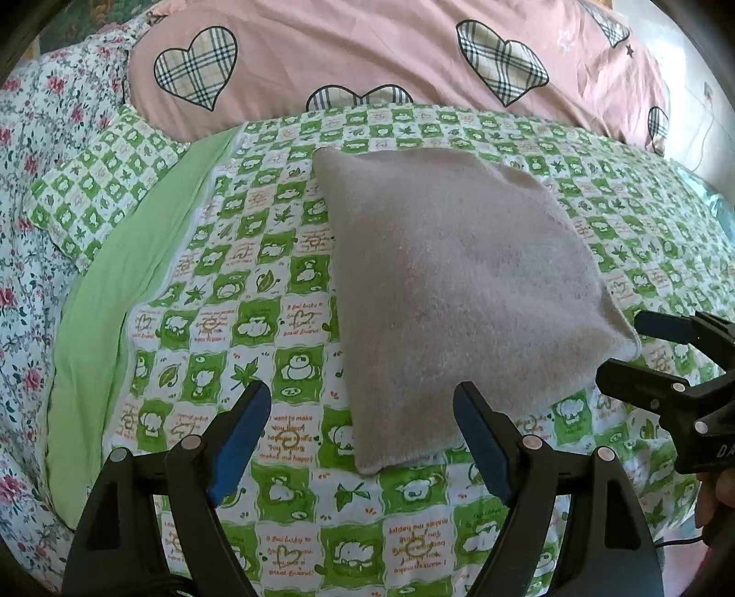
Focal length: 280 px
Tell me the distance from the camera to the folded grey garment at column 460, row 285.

16.5 cm

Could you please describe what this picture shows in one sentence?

A grey piece of fabric lies on a bed with a green and white patterned sheet, with black gripper parts in the foreground and a pink cover with checked hearts at the back.

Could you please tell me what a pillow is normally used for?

It is normally used to support the head while resting or sleeping.

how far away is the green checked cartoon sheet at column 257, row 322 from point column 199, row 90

54.0 cm

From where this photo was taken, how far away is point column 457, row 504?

13.4 cm

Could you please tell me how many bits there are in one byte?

Eight bits

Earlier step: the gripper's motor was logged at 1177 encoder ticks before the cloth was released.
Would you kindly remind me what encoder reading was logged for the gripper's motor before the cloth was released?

The logged reading was 1177 encoder ticks.

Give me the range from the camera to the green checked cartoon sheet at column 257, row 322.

22.7 cm

